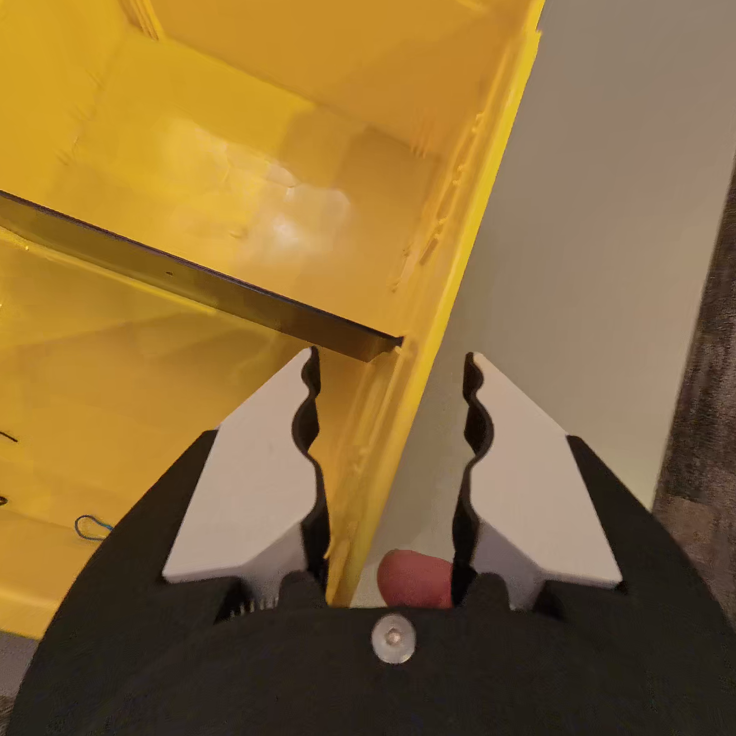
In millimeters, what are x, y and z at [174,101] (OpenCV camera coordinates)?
(-104, -144, 217)

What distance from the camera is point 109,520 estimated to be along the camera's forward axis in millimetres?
190

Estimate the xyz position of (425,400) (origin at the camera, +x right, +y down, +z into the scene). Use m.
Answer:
(0.035, 0.020, 0.213)

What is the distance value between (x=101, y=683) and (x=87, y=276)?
208mm

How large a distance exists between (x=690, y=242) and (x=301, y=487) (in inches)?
11.94

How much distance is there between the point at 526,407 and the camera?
0.320 ft

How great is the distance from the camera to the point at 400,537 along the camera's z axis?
20.2 centimetres

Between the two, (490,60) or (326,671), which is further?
(490,60)

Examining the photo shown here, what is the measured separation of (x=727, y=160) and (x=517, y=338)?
0.20 metres

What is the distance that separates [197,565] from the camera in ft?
0.20

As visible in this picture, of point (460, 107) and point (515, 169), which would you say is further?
point (515, 169)

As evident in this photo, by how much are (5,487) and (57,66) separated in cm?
20.2

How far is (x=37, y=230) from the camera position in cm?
17.0

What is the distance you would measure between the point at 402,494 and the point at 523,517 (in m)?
0.14

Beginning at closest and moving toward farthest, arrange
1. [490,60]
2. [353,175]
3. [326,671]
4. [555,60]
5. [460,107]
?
[326,671] → [490,60] → [460,107] → [353,175] → [555,60]

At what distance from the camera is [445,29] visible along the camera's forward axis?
16.1 centimetres

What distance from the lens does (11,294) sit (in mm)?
199

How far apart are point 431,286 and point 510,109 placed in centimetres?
6.0

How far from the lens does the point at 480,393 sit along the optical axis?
0.340ft

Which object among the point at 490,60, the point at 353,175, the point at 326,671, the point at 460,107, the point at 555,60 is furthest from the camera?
the point at 555,60

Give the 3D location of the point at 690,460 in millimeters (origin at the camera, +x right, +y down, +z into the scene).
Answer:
(915, 265, 951)

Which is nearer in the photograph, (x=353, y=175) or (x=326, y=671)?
(x=326, y=671)

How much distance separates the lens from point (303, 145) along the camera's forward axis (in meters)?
0.22
